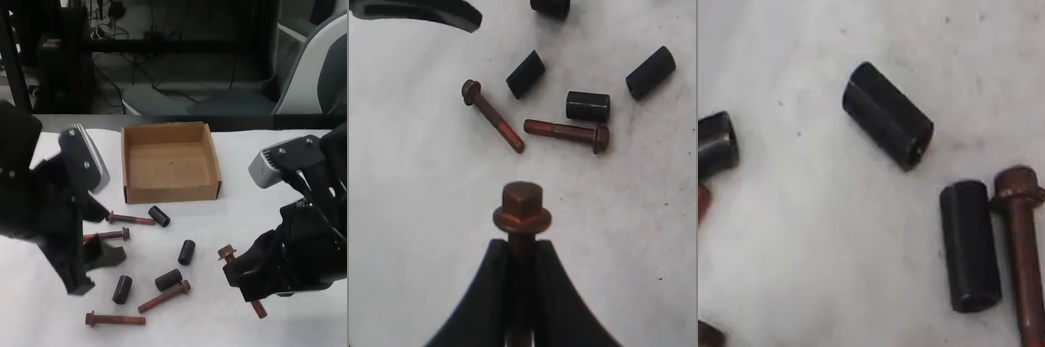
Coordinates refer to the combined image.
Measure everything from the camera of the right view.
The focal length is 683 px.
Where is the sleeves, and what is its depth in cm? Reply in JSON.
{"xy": [970, 246], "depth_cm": 20.0}
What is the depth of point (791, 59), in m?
0.242
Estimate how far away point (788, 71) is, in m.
0.241
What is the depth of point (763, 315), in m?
0.216
